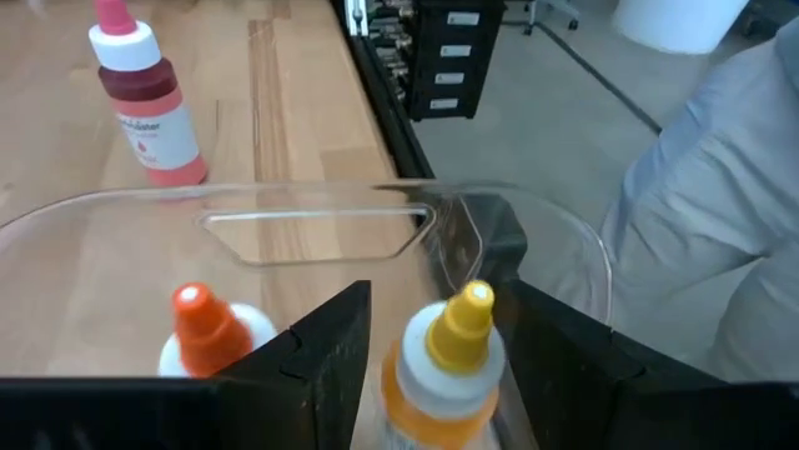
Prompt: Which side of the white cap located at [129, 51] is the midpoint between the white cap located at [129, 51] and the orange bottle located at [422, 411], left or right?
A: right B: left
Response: A: right

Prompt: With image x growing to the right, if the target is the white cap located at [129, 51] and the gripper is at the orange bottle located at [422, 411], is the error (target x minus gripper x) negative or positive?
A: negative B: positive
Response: A: negative

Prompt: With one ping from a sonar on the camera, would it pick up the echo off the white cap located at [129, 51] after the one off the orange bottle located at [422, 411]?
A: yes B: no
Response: A: yes

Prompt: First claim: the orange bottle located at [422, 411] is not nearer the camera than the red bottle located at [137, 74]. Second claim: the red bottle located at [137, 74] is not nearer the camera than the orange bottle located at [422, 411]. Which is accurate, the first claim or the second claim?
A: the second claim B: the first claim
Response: A: the second claim

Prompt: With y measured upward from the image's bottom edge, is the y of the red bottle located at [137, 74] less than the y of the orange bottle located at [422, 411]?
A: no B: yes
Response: A: no

